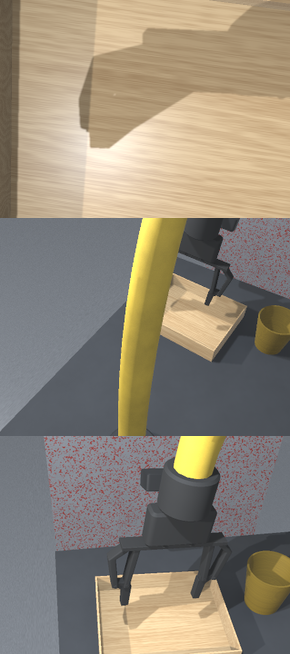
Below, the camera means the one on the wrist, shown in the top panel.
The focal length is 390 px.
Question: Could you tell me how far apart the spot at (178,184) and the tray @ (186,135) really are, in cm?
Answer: 2.8 centimeters

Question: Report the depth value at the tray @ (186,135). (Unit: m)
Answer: 0.211 meters

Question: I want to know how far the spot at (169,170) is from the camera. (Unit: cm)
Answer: 21.6 centimeters

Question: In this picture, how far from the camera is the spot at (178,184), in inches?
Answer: 8.5 inches

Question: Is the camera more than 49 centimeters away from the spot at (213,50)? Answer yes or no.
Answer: no

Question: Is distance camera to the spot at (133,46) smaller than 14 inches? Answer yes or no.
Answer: yes

